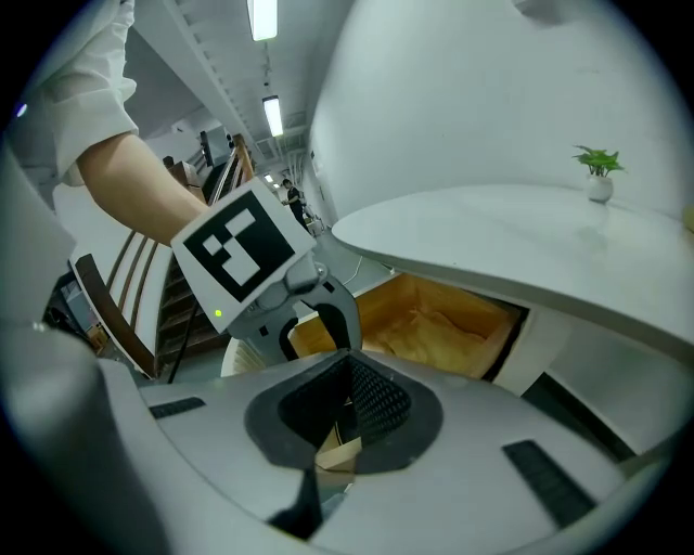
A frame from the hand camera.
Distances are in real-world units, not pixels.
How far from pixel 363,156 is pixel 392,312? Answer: 1.50 meters
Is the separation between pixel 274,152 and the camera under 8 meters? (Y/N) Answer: Y
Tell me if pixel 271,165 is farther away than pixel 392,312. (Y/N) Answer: Y
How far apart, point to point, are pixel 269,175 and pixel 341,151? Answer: 3.62 meters
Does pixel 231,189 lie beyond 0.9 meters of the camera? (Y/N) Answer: Y
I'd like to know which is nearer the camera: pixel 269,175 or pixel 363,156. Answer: pixel 363,156
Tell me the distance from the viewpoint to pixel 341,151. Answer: 1.74 meters
